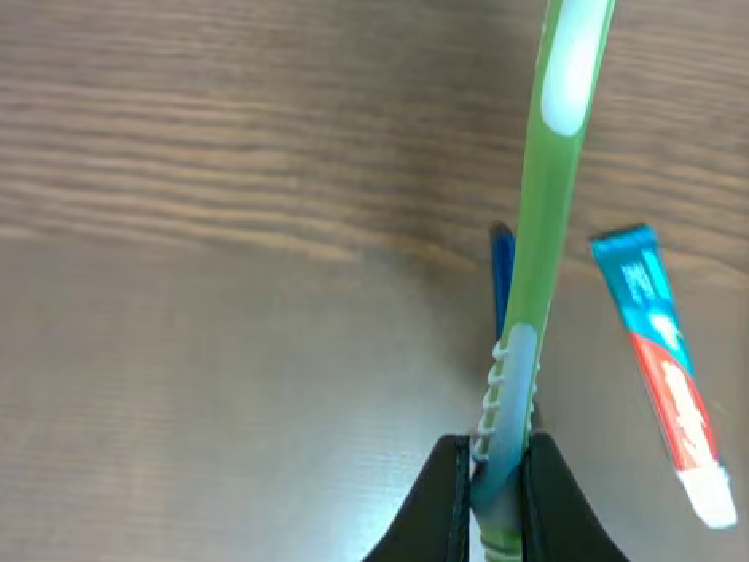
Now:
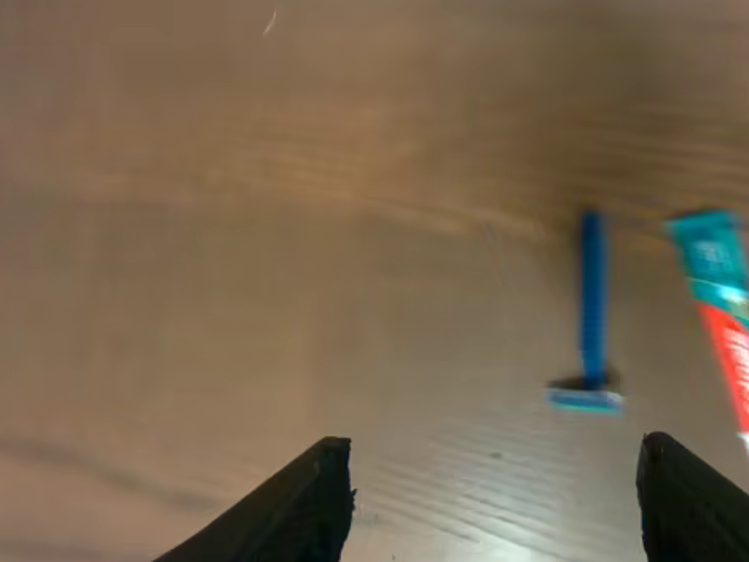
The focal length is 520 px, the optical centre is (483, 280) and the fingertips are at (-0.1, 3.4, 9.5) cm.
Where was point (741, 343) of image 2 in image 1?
[675, 376]
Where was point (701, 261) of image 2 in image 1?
[630, 287]
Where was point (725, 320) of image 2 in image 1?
[658, 353]
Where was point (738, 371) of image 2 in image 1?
[675, 407]
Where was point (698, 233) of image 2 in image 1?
[625, 255]
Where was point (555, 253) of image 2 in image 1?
[456, 281]
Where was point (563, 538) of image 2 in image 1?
out of view
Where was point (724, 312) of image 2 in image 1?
[655, 344]
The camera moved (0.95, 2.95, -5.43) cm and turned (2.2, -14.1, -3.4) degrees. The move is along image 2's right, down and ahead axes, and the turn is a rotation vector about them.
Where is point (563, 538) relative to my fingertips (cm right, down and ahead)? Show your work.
Same point in image 1: out of view, so can't triangulate
Depth by eye ≈ 29.0 cm
Right of the camera = (x - centre x) × depth / focal length = (563 - 483) × 29.0 / 520 = 4.5 cm
Down from the camera = (y - centre y) × depth / focal length = (538 - 280) × 29.0 / 520 = 14.4 cm
Offset = (right, down, depth) - fingertips = (4.5, 14.4, 29.0) - (-0.1, 3.4, 9.5) = (4.6, 11.0, 19.5) cm
Between the fingers? no
